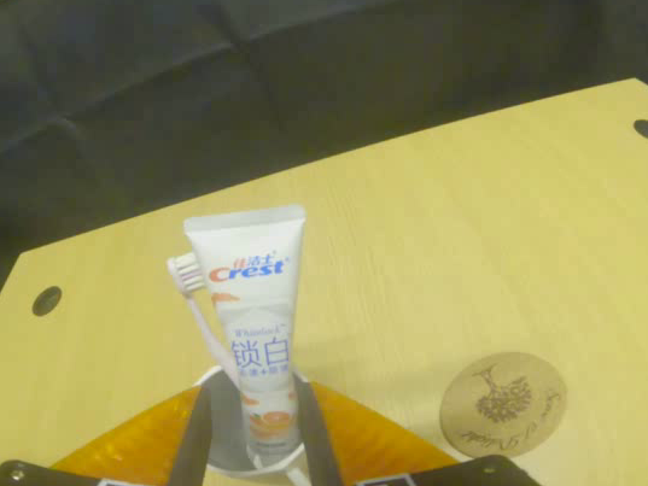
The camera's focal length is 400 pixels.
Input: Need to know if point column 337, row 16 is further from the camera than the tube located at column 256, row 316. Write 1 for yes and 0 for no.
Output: 1
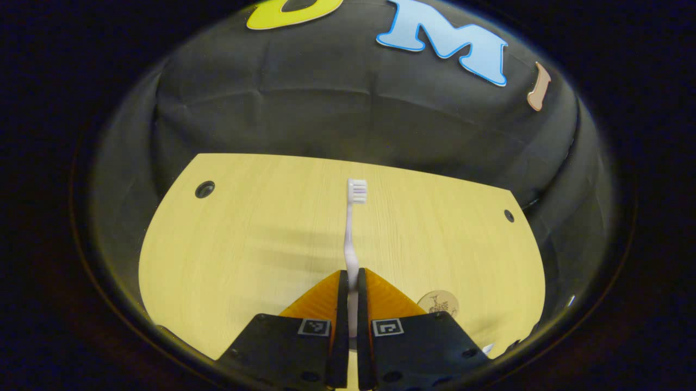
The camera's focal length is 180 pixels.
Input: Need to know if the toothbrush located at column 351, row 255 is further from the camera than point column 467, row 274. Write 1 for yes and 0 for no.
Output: 0
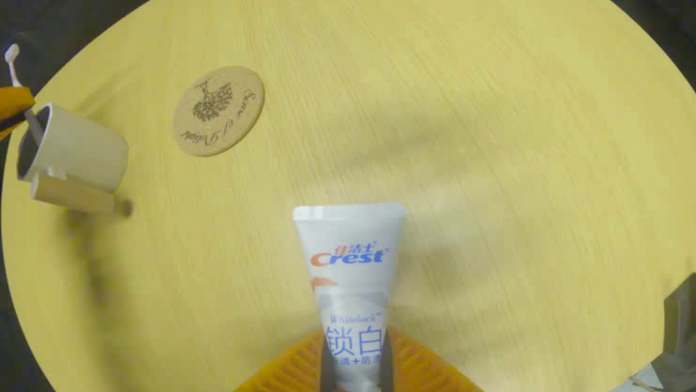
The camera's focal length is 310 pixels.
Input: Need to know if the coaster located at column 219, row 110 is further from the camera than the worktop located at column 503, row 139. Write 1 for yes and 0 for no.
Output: 1
